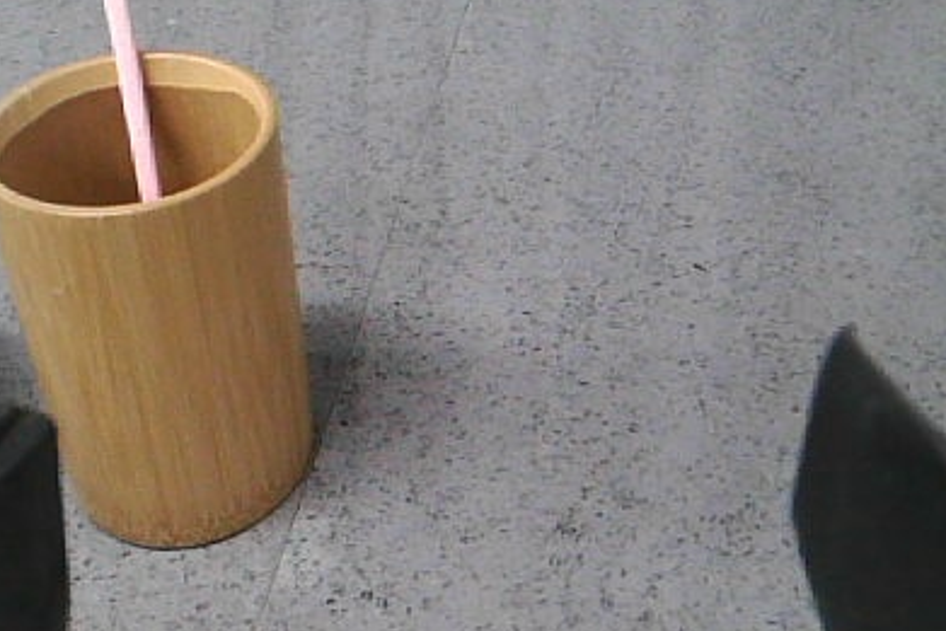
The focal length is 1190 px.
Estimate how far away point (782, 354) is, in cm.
42.3
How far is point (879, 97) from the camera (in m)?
0.554
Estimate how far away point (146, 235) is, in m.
0.298
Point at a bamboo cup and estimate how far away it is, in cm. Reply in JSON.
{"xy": [160, 303], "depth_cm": 31.2}
